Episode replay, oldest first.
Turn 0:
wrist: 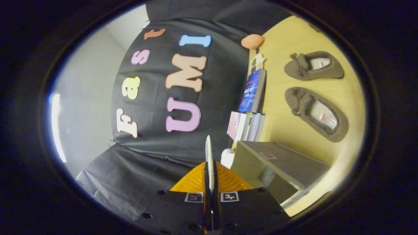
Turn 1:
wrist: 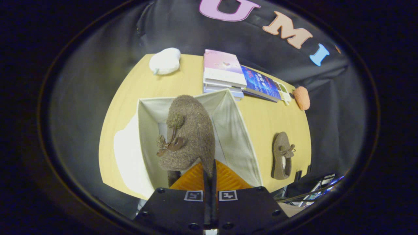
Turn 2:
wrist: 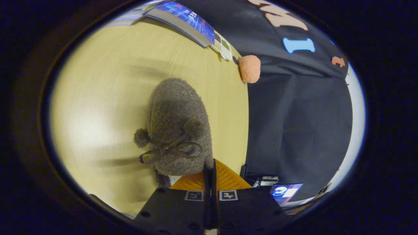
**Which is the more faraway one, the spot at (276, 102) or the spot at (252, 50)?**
the spot at (276, 102)

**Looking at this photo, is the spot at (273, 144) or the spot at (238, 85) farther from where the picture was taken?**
the spot at (273, 144)

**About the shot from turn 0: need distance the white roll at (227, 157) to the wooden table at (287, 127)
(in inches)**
17.2 inches

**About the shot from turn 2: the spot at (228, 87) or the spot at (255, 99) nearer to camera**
the spot at (228, 87)

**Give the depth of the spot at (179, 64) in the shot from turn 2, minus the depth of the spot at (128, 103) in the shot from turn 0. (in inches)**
-22.5 inches

